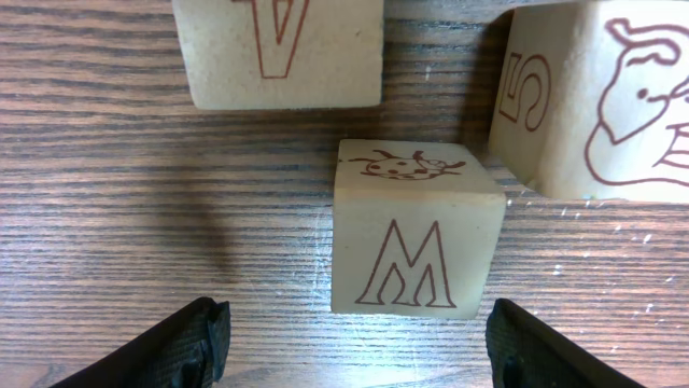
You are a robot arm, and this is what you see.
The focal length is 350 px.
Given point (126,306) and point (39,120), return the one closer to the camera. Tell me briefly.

It looks like point (39,120) is nearer.

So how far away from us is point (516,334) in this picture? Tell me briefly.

7.9 cm.

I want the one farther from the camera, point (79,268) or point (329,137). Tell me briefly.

Point (79,268) is farther.

